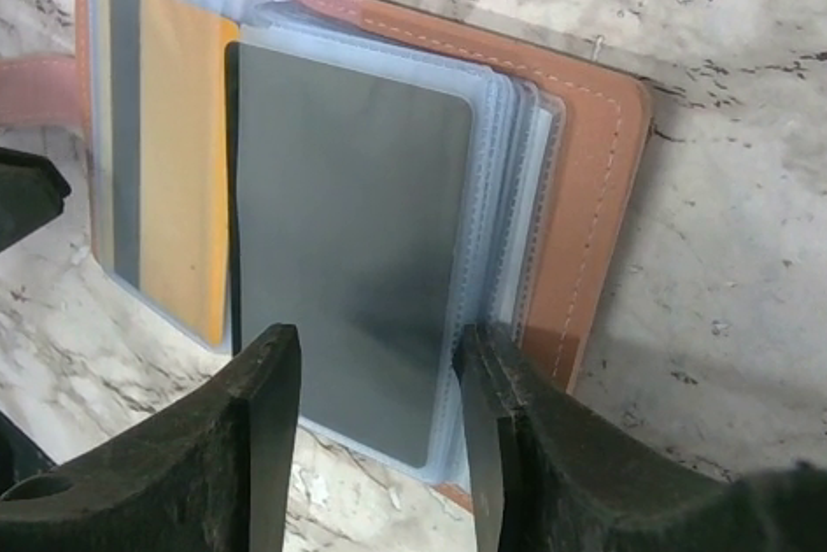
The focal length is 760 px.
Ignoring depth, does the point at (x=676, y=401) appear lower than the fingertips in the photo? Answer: Yes.
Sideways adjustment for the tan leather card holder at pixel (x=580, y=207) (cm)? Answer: Roughly 3.5 cm to the right.
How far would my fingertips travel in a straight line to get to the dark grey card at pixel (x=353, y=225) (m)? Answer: Something like 0.024 m.
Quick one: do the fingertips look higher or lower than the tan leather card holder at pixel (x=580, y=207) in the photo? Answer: In the photo, the fingertips appear lower than the tan leather card holder at pixel (x=580, y=207).
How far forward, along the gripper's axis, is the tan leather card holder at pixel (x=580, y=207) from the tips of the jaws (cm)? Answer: The tan leather card holder at pixel (x=580, y=207): 0.8 cm.
